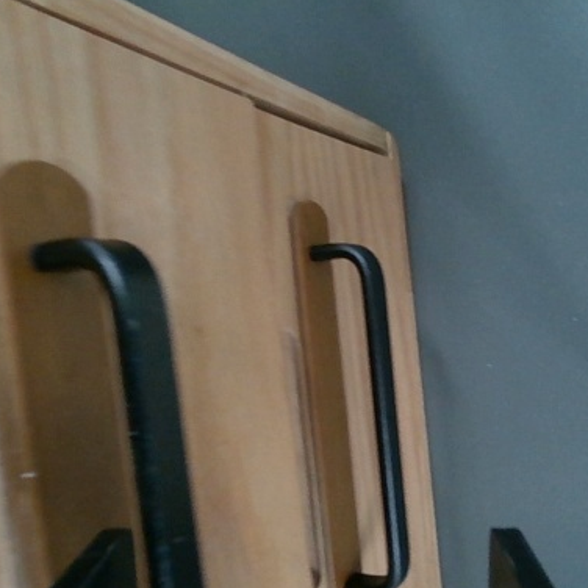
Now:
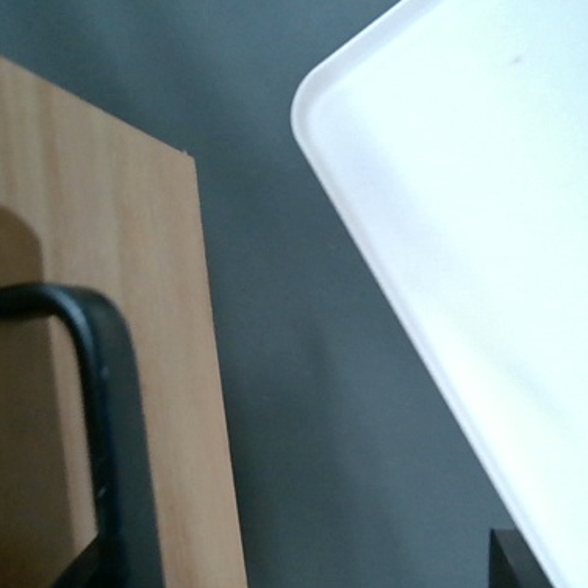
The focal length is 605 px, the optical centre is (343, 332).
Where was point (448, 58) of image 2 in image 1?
out of view
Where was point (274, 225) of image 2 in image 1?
out of view
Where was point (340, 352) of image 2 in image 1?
out of view
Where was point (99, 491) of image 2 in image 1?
on the gripper
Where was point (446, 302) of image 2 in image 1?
out of view
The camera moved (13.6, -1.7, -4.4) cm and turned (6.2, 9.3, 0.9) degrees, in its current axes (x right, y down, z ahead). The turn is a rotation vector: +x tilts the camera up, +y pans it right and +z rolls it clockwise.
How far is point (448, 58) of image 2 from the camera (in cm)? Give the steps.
Match in image 1: out of view, so can't triangulate
Estimated depth ≈ 36.1 cm
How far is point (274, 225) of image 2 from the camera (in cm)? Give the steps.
Match in image 1: out of view, so can't triangulate
Estimated depth ≈ 40.0 cm
